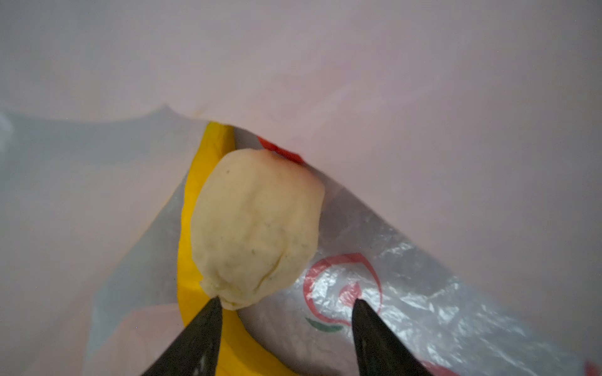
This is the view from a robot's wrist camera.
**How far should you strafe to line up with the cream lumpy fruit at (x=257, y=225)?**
Left by 12 millimeters.

